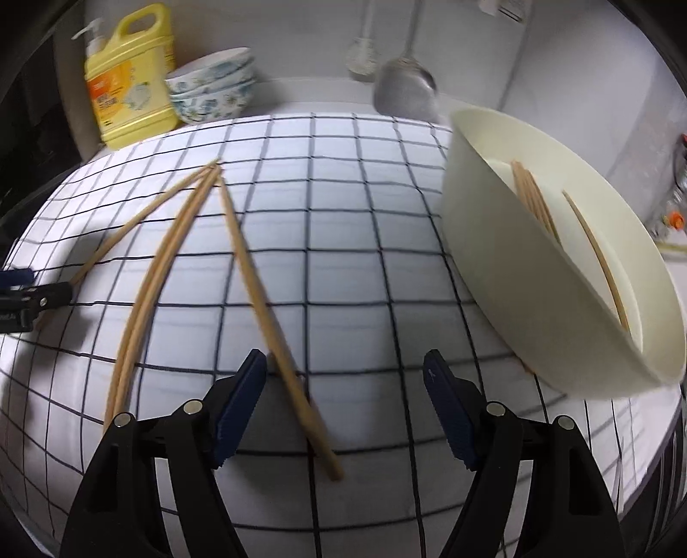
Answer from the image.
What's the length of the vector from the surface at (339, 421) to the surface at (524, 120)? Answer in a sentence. Taking depth into account, the surface at (339, 421) and the surface at (524, 120) are 0.519 m apart.
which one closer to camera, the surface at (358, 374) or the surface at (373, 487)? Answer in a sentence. Comparing the surface at (358, 374) and the surface at (373, 487), the smaller distance from the camera belongs to the surface at (373, 487).
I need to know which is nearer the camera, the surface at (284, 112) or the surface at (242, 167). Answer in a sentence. The surface at (284, 112) and the surface at (242, 167) differ in depth, and the closer of them is the surface at (242, 167).
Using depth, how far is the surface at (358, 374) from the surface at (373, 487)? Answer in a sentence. The distance separating the surface at (358, 374) and the surface at (373, 487) is roughly 0.057 m.
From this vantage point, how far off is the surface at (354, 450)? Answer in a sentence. The surface at (354, 450) has a depth from the camera of 0.105 m.
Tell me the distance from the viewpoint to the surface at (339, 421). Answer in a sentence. The z-distance from the camera to the surface at (339, 421) is 0.112 m.
